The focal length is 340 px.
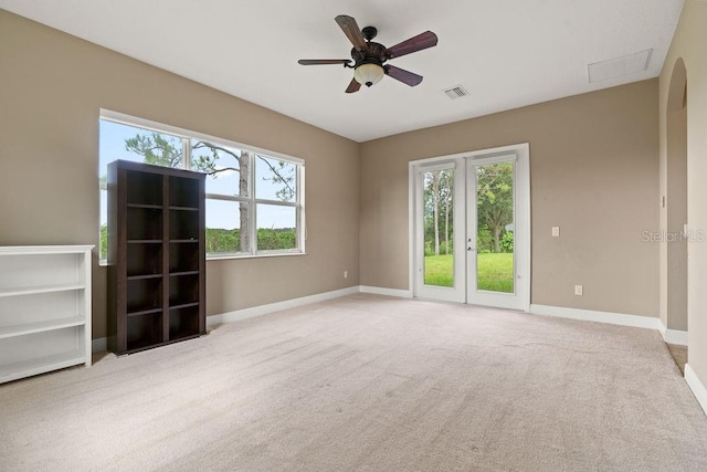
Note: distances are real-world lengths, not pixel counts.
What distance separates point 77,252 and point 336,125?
3.93 meters

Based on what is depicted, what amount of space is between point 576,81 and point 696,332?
9.79 feet

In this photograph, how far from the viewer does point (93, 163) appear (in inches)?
127

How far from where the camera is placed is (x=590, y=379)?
2.58 meters

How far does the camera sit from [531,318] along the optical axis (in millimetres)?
4402

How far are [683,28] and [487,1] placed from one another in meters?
1.59

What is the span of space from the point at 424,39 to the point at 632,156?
318 cm

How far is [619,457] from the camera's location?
66.4 inches

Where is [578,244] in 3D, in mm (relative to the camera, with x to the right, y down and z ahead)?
(2913, 115, 4402)

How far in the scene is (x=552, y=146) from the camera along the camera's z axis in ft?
15.1

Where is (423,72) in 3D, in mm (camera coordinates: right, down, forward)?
(781, -1821, 3785)

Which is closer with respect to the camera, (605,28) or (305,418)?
(305,418)

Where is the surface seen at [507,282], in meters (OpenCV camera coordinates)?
(2.26, 0.68, 4.98)

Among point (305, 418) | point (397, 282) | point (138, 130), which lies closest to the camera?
point (305, 418)

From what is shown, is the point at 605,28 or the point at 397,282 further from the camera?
the point at 397,282

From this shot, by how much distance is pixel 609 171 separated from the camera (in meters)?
4.20

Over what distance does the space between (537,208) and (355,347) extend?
3.24 m

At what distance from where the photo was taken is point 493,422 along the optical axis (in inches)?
78.8

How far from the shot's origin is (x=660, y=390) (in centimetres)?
238

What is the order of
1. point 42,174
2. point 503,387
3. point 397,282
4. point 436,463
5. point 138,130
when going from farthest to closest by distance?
point 397,282
point 138,130
point 42,174
point 503,387
point 436,463

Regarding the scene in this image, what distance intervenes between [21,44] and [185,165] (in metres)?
1.58

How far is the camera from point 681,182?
340 centimetres

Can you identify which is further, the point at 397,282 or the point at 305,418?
the point at 397,282
